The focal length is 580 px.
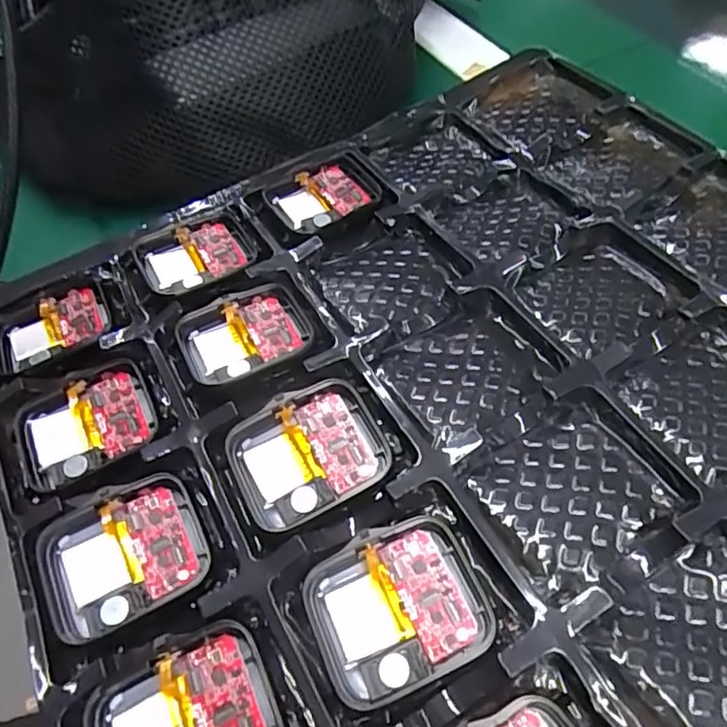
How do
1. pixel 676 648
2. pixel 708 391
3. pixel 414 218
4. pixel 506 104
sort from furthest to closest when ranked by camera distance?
pixel 506 104, pixel 414 218, pixel 708 391, pixel 676 648

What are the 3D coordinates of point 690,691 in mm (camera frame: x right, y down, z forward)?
(74, 74, 131)

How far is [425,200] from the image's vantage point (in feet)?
0.764

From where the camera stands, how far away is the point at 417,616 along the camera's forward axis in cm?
14.6

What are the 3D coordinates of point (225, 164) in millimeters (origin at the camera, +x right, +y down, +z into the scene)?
(-70, -101, 295)

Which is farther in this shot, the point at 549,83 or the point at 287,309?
the point at 549,83

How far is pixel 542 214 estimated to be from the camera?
0.226m

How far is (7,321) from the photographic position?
216mm

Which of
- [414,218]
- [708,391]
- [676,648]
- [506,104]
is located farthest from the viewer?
[506,104]

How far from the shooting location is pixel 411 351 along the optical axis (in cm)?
19.3

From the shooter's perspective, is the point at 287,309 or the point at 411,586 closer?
the point at 411,586

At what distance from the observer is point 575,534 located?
155 mm

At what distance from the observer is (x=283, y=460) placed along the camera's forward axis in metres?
0.168

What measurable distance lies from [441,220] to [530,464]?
0.107 metres

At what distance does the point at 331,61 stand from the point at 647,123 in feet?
0.511

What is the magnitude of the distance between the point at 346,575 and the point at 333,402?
49 millimetres

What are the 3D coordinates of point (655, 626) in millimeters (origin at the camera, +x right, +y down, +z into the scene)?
(72, 65, 143)

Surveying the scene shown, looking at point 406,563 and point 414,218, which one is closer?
point 406,563

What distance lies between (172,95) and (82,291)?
0.114 m

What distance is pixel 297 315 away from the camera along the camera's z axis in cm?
20.3

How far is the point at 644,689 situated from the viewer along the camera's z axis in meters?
0.133
